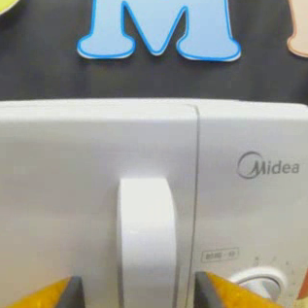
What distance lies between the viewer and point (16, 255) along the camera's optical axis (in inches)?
5.62

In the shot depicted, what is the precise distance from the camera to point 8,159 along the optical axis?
133 mm

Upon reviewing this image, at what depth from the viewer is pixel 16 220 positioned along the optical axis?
5.47 inches

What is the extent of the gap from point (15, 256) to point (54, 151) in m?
0.069

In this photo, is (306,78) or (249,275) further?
(306,78)

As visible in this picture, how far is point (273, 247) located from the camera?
160 millimetres

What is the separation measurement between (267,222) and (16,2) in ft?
2.144

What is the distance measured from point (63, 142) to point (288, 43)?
69.6 cm

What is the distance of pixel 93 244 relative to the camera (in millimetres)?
146

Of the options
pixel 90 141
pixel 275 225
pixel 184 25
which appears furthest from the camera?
pixel 184 25

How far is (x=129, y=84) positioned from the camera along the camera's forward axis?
23.85 inches

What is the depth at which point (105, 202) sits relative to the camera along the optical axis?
5.60 inches

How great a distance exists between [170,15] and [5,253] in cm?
62.4

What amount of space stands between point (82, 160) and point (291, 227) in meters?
0.121

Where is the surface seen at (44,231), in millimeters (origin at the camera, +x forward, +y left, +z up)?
(142, 53, -44)

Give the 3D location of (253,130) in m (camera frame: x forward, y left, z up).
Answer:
(0.143, -0.048, 0.012)

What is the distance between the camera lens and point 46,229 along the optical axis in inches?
5.58

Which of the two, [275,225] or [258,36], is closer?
[275,225]

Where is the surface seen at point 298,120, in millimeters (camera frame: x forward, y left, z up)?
(146, -74, 18)

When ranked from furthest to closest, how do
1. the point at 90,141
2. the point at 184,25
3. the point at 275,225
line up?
1. the point at 184,25
2. the point at 275,225
3. the point at 90,141

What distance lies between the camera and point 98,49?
0.586m

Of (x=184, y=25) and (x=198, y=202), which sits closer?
(x=198, y=202)

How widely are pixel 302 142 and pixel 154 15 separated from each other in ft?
1.852
